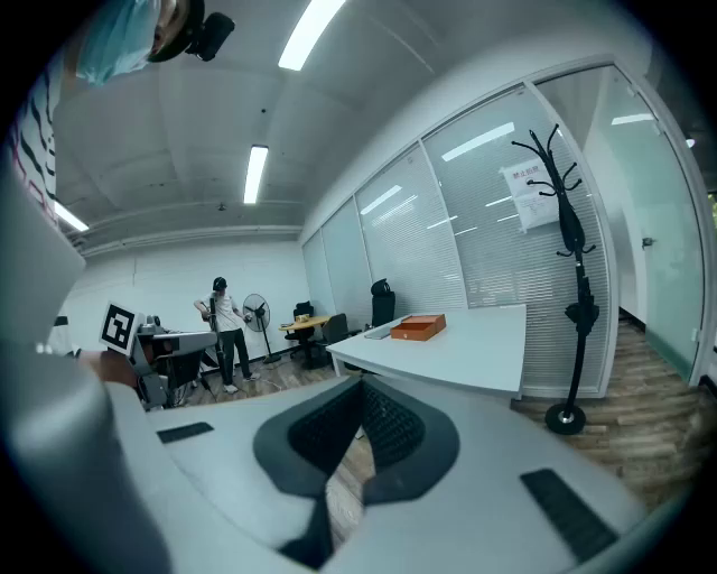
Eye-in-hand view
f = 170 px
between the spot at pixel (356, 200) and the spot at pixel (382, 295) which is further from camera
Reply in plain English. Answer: The farther one is the spot at pixel (356, 200).
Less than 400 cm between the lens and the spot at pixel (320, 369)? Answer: yes
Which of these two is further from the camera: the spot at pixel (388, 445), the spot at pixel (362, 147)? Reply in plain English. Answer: Farther: the spot at pixel (362, 147)
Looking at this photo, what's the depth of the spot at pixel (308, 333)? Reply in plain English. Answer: About 317 cm from the camera.
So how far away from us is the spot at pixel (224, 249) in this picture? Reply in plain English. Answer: Depth: 304 cm.
